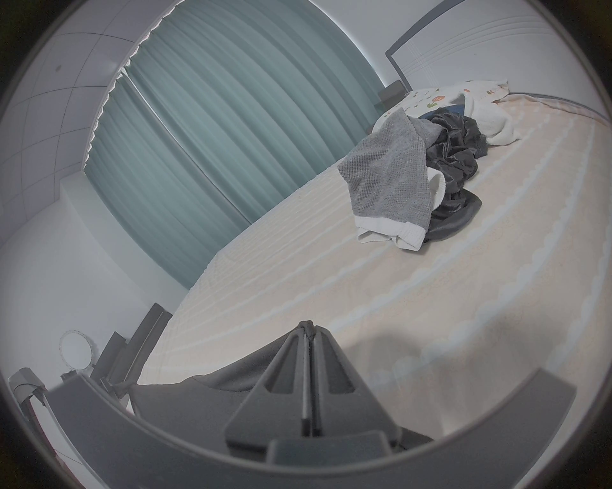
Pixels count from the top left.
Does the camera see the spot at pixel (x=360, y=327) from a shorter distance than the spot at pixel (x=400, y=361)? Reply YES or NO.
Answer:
NO
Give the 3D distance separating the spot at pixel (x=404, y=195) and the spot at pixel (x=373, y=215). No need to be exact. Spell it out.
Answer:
sixty-two millimetres
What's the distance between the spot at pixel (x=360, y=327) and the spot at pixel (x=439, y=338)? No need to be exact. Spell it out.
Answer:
eighty-three millimetres
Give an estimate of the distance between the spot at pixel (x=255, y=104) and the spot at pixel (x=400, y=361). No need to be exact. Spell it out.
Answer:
one thousand six hundred twenty-three millimetres
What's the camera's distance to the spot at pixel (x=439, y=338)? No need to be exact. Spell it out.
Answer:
one hundred seven millimetres
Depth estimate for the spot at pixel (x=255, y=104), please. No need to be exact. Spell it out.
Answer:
one thousand fifty-one millimetres
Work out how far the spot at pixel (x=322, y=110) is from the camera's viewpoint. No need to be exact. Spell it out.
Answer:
one thousand one hundred twelve millimetres
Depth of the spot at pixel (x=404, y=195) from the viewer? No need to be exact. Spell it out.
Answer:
one hundred ninety-nine millimetres
